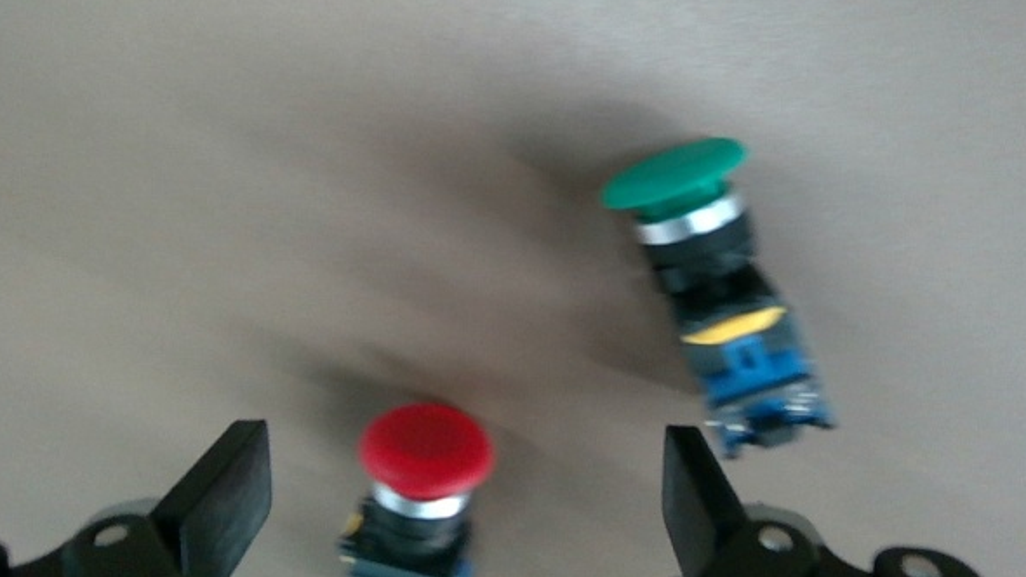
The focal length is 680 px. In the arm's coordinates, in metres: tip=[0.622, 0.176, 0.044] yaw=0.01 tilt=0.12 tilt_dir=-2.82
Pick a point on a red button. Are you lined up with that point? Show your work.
Red button: at (425, 452)
Spot straight below the gripper: (500, 361)
Gap right in the image ≈ -0.019 m
Gap up in the image ≈ -0.020 m
Image right, in the arm's axes = (cos(yaw), sin(yaw)) = (cos(0.01), sin(0.01)) = (1.000, 0.010)
Image up, in the arm's axes = (-sin(yaw), cos(yaw)) = (-0.010, 1.000)
Move = gap right × image right + gap up × image up = -0.019 × (1.000, 0.010) + (-0.020) × (-0.010, 1.000) = (-0.019, -0.020) m
Goal = tip + move = (0.622, 0.176) + (-0.019, -0.020) = (0.603, 0.156) m
Length of the move = √((-0.019)² + (-0.020)²) = 0.028 m
Lined up (within 0.02 m)? 0.028 ≥ 0.02, so no
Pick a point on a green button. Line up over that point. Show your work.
Green button: at (696, 221)
Spot straight below the gripper: (500, 361)
Gap right in the image ≈ 0.055 m
Gap up in the image ≈ 0.051 m
Image right, in the arm's axes = (cos(yaw), sin(yaw)) = (cos(0.01), sin(0.01)) = (1.000, 0.010)
Image up, in the arm's axes = (-sin(yaw), cos(yaw)) = (-0.010, 1.000)
Move = gap right × image right + gap up × image up = 0.055 × (1.000, 0.010) + 0.051 × (-0.010, 1.000) = (0.054, 0.052) m
Goal = tip + move = (0.622, 0.176) + (0.054, 0.052) = (0.676, 0.228) m
Length of the move = √(0.054² + 0.052²) = 0.075 m
Lined up already (within 0.02 m)? 0.075 ≥ 0.02, so no
